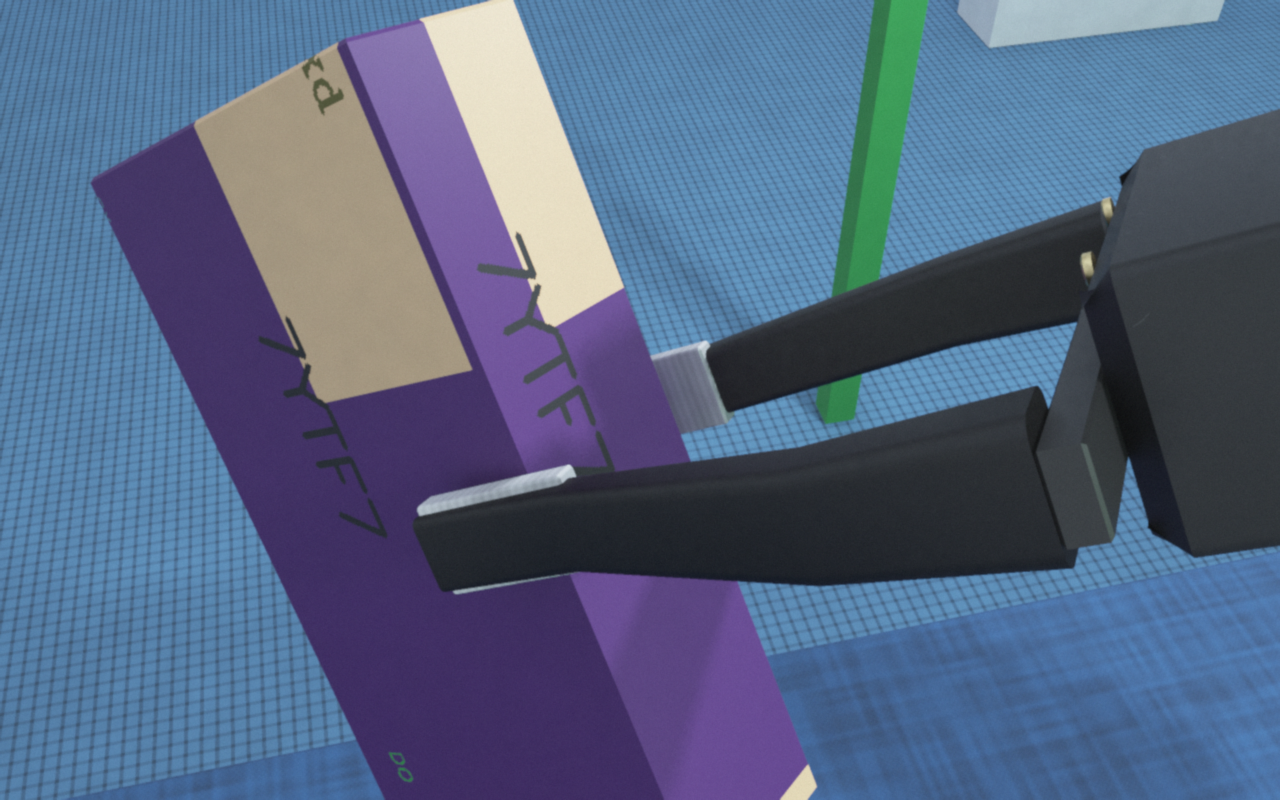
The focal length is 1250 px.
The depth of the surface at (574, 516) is 0.195 meters.
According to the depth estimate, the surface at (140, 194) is 0.244 meters from the camera.
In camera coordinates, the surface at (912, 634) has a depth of 0.500 meters.
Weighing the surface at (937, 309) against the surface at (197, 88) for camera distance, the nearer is the surface at (937, 309).
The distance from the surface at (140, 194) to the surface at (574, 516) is 0.116 meters.
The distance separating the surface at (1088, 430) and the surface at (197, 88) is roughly 2.488 meters.
